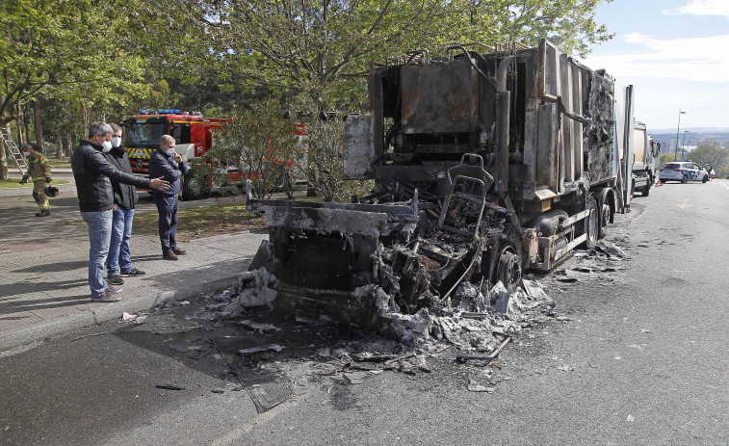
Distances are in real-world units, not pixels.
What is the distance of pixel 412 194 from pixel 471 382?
3061 millimetres

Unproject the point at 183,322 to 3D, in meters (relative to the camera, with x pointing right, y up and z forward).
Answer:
(-1.93, -1.06, 5.36)

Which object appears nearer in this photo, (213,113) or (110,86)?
(213,113)

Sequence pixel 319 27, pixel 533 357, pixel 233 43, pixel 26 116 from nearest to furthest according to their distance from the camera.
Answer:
pixel 533 357, pixel 233 43, pixel 319 27, pixel 26 116

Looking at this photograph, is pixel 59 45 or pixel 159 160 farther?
pixel 59 45

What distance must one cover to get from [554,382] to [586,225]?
5.53 m

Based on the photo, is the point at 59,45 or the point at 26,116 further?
the point at 26,116

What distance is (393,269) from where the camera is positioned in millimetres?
4695

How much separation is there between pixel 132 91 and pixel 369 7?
10296 millimetres

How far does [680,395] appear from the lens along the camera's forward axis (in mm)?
3660

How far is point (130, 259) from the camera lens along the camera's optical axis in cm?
725

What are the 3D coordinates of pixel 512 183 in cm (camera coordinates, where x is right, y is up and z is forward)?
(185, 49, 627)

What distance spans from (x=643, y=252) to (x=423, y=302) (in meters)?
6.01

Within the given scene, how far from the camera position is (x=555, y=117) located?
622 cm

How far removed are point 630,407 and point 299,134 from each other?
871cm

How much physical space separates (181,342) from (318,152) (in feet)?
21.5

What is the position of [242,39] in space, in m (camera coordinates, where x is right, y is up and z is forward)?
(-2.49, 3.72, 10.23)

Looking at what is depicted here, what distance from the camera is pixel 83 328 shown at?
17.1 ft

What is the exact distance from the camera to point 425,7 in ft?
39.2

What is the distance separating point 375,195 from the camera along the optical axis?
21.9 ft

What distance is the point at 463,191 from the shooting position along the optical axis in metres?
5.95

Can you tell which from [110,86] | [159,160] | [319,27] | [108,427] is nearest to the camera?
[108,427]

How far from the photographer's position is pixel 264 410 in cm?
347
